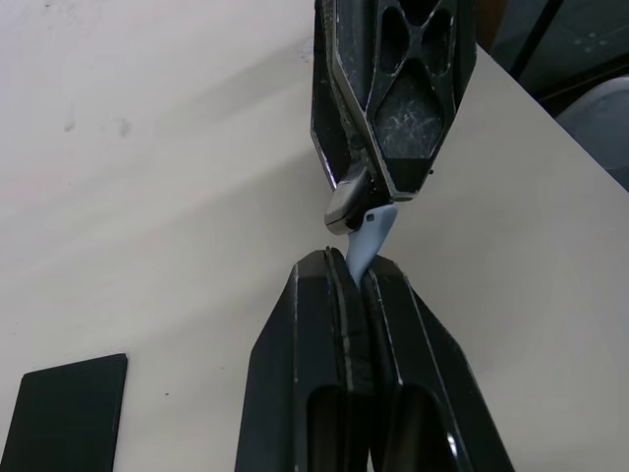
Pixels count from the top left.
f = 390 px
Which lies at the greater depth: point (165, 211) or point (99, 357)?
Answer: Point (165, 211)
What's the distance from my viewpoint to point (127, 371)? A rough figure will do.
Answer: 159 mm
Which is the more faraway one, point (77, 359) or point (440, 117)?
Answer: Point (77, 359)
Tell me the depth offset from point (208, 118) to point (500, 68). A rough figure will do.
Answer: -42 mm
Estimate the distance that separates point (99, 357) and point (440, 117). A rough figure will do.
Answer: 166 mm
